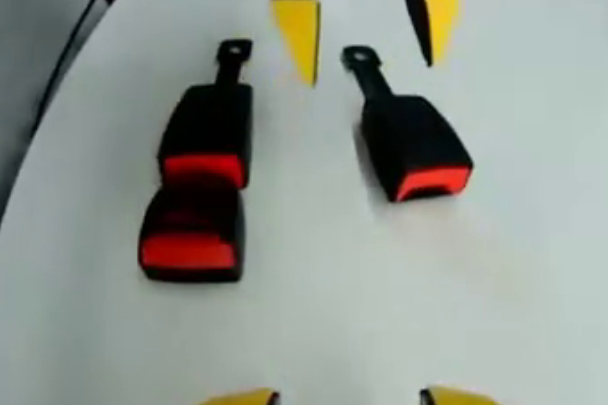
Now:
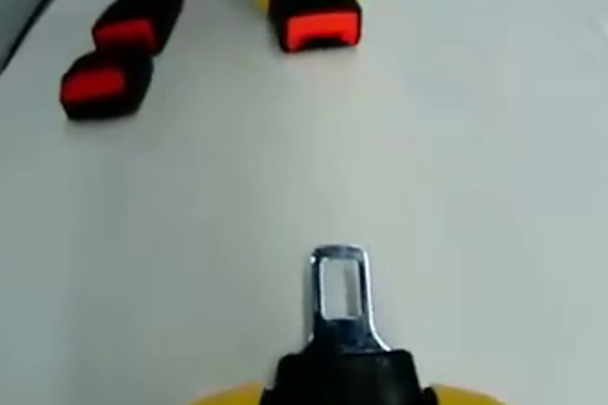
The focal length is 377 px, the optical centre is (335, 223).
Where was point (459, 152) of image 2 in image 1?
[547, 307]
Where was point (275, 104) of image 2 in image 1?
[391, 268]
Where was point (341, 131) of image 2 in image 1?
[457, 298]
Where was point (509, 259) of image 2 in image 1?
[583, 397]
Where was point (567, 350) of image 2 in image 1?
out of view
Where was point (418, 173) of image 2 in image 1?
[520, 335]
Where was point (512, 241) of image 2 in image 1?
[585, 382]
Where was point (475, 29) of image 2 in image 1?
[542, 152]
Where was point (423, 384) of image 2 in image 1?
out of view
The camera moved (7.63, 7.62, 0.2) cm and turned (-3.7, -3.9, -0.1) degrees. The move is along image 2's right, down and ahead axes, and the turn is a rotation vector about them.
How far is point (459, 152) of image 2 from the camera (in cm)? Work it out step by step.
Same point in image 1: (547, 307)
Lens distortion: too large to triangulate
Depth by eye ≈ 19.0 cm
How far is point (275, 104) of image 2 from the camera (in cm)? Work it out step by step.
Same point in image 1: (391, 268)
Lens distortion: small
Without the rotation = (391, 268) rotated by (3.7, 3.9, 0.1) degrees = (417, 244)
Shift in x = 417 − 275 = 142 px
Pixels from centre = 417 − 335 = 82 px
Depth = (focal length × move right − pixels from centre × move ahead) ÷ shift = (377 × 7.63 − 82 × 0.2) ÷ 142 = (2876.51 − 16.4) ÷ 142 = 2860.11 ÷ 142 = 20.1 cm
